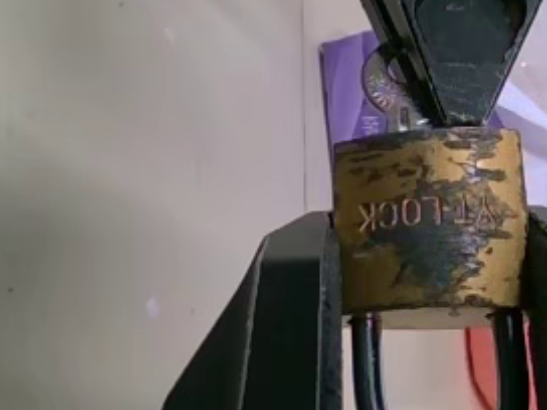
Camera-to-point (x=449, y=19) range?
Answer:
9.9 cm.
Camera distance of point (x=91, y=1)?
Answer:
23.6 cm.
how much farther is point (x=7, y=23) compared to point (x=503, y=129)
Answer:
10.6 cm.
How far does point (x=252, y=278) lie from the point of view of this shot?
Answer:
8.2 cm.
